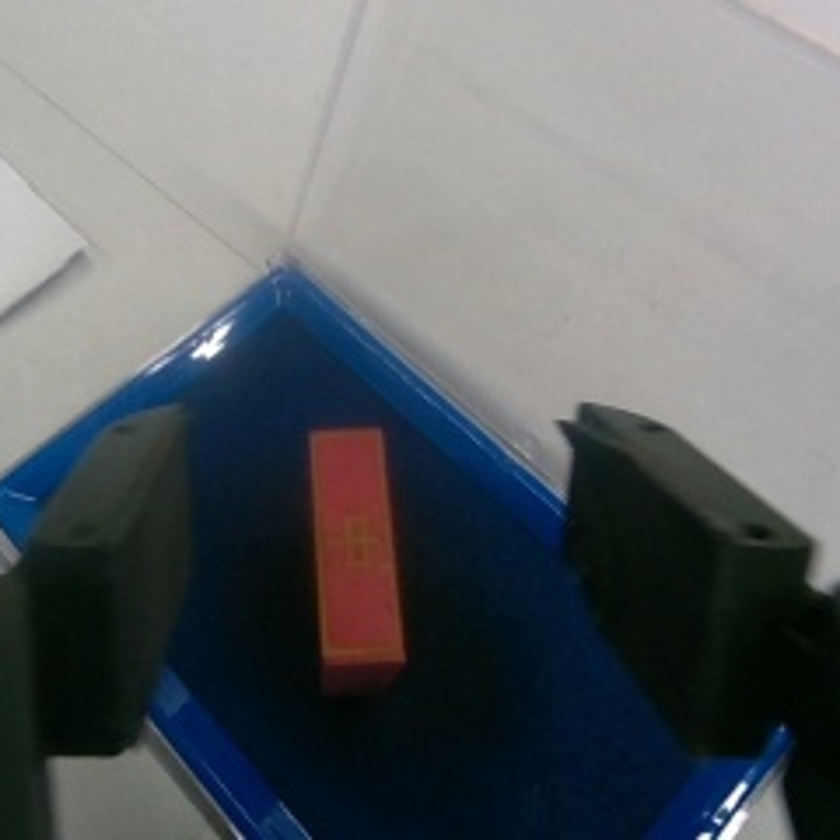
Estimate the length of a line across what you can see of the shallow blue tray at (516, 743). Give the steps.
Physical size ≈ 8.1 cm
Edge pixels: (211, 797), (540, 483)
Apparent size = sqrt((540 - 211)^2 + (797 - 483)^2) = 455 px
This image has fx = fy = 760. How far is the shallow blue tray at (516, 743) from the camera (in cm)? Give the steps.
Distance = focal length * physical size / apparent size = 760 * 8.1 / 455 = 13.5 cm
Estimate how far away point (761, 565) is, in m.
0.07
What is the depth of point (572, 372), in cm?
17.7
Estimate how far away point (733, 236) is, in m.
0.19
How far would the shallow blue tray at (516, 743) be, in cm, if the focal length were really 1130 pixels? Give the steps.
Distance = focal length * physical size / apparent size = 1130 * 8.1 / 455 = 20.1 cm
